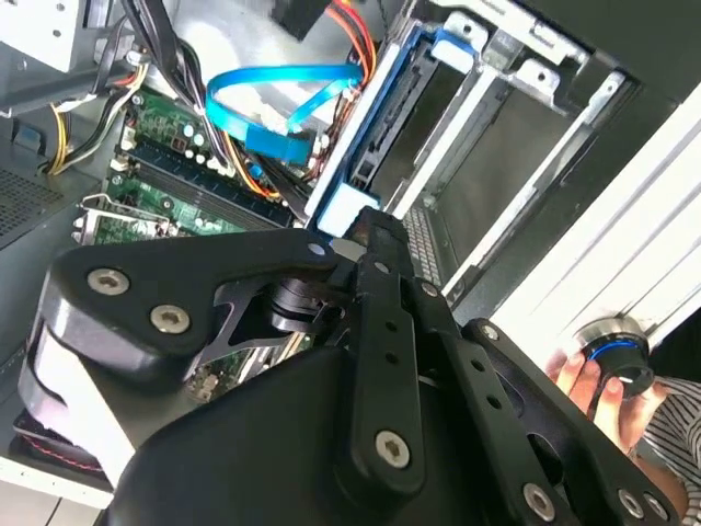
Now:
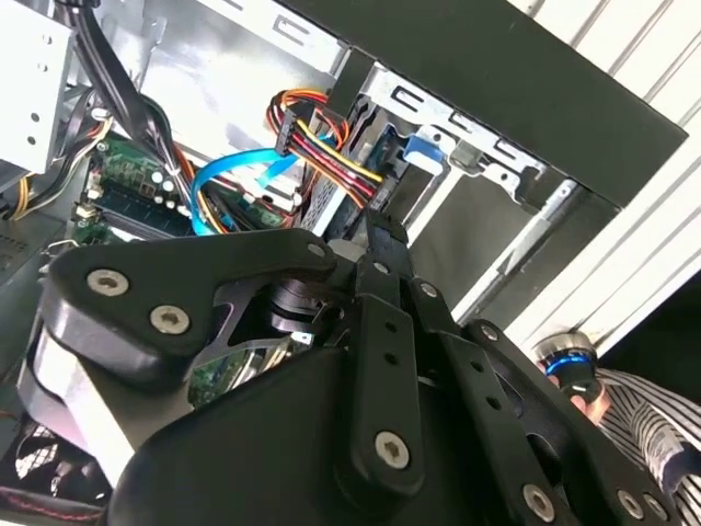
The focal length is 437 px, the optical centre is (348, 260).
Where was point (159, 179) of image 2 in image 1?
[190, 132]
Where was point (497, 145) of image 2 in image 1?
[534, 29]
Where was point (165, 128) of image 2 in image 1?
[195, 66]
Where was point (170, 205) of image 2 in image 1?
[200, 160]
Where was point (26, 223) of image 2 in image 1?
[64, 177]
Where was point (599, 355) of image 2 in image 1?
[651, 345]
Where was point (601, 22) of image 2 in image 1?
out of view
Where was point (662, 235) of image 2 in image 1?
out of view
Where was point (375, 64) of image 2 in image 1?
out of view
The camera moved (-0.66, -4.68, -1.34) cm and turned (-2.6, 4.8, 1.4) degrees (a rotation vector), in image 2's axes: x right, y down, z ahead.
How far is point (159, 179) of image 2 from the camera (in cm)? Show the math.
Same point in image 1: (190, 132)
Lens distortion: small
Without the rotation = (190, 132) rotated by (2.6, -4.8, -1.4) degrees = (141, 110)
Shift in y = 110 - 179 = -69 px
Pixels from centre = 110 - 260 = -150 px
Depth = (focal length · move down - pixels from centre · move ahead) / shift = (437 · (-4.68) - (-150) · (-1.34)) / (-69) = (-2045.16 - 201) / (-69) = -2246.16 / (-69) = 32.6 cm
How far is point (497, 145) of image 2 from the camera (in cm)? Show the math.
Same point in image 1: (534, 29)
Lens distortion: small
Without the rotation = (534, 29) rotated by (2.6, -4.8, -1.4) degrees = (490, 7)
Shift in y = 7 - 145 = -138 px
Pixels from centre = 7 - 260 = -253 px
Depth = (focal length · move down - pixels from centre · move ahead) / shift = (437 · (-4.68) - (-253) · (-1.34)) / (-138) = (-2045.16 - 339.02) / (-138) = -2384.18 / (-138) = 17.3 cm
